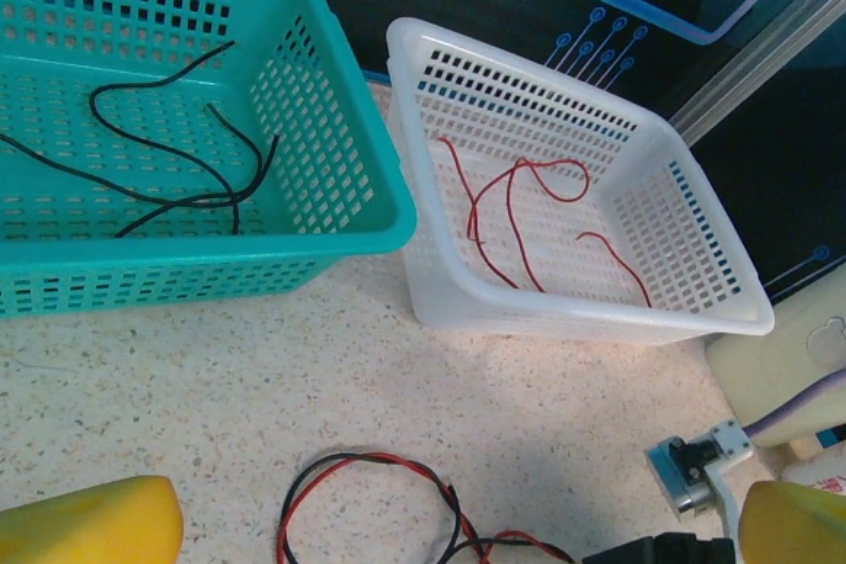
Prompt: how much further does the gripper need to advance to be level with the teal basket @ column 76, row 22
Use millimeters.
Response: 343 mm more.

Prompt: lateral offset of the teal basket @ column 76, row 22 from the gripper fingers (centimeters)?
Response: Roughly 25.5 cm to the left for the teal basket @ column 76, row 22.

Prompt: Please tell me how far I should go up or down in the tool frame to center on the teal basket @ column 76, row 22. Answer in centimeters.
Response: In gripper coordinates, the vertical correction needed to align with the teal basket @ column 76, row 22 is 6.9 cm up.

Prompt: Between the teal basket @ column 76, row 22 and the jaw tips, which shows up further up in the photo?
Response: The teal basket @ column 76, row 22 is further up in the photo.

